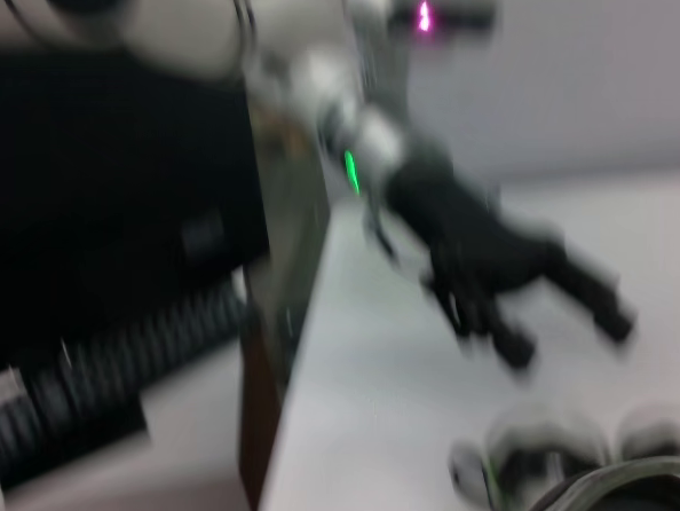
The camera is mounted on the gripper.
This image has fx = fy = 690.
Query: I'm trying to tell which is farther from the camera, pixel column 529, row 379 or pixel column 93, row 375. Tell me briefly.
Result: Farther: pixel column 93, row 375
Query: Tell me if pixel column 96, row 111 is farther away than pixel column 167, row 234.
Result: no
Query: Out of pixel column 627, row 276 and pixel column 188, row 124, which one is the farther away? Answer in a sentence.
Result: Pixel column 188, row 124 is the more distant one.
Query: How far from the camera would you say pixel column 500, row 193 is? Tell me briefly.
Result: Approximately 74.7 centimeters.
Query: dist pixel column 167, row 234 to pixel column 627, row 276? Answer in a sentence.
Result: That's roughly 52.7 centimeters.
